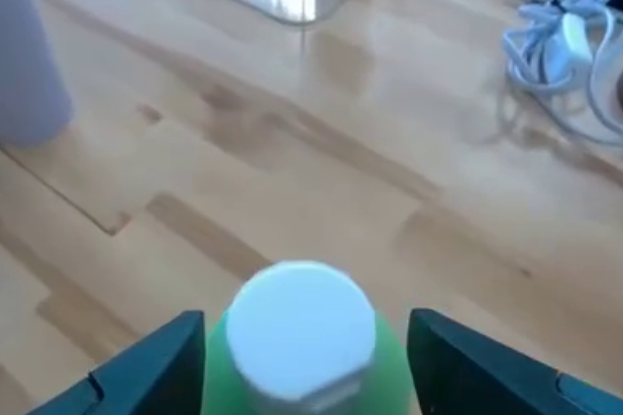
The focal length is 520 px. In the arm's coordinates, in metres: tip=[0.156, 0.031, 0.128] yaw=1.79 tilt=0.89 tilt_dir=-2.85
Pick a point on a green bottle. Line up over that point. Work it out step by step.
Green bottle: pixel (305, 370)
Going straight down, the gripper lands at: (318, 334)
Gap right in the image ≈ -0.003 m
Gap up in the image ≈ -0.013 m
Image right, in the arm's axes = (cos(yaw), sin(yaw)) = (cos(1.79), sin(1.79)) = (-0.217, 0.976)
Image up, in the arm's axes = (-sin(yaw), cos(yaw)) = (-0.976, -0.217)
Move = gap right × image right + gap up × image up = -0.003 × (-0.217, 0.976) + (-0.013) × (-0.976, -0.217) = (0.013, 0.000) m
New position = tip + move = (0.156, 0.031) + (0.013, 0.000) = (0.169, 0.031) m
Length of the move = √(0.013² + 0.000²) = 0.013 m
Lined up already (within 0.02 m)? 0.013 < 0.02, so yes
